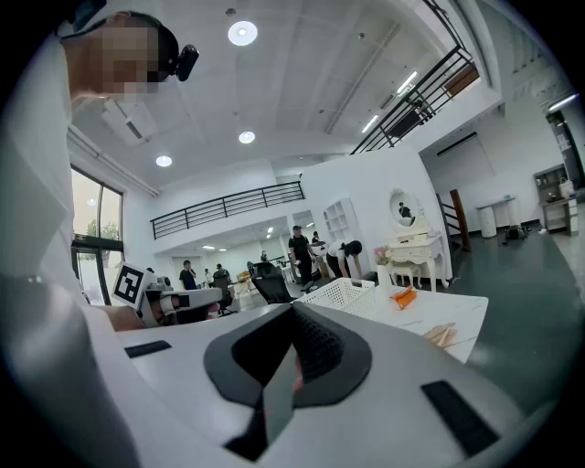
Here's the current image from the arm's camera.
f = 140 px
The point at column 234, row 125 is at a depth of 3.752m.
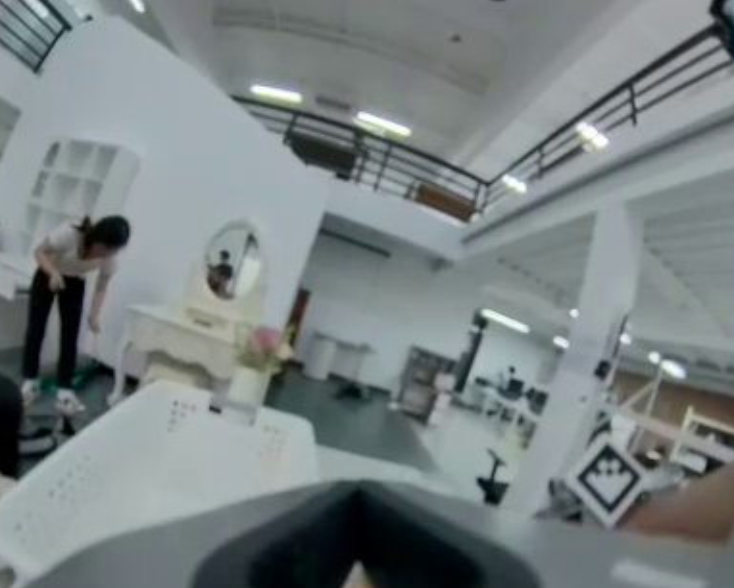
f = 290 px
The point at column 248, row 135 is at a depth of 2.104m.
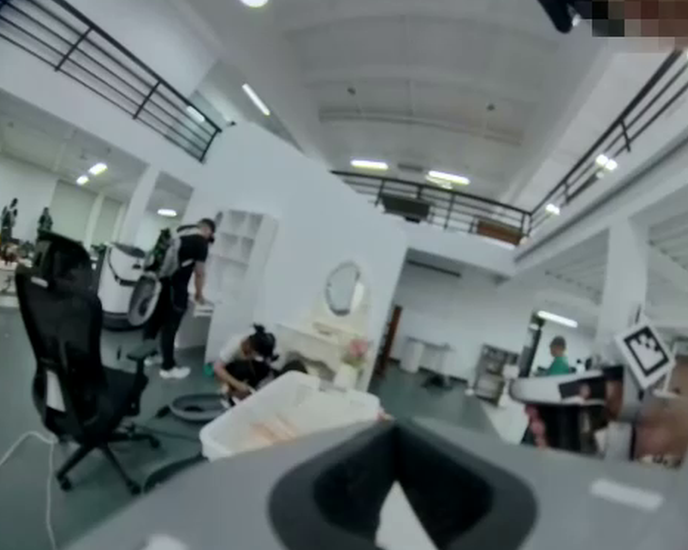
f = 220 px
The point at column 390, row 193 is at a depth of 4.205m.
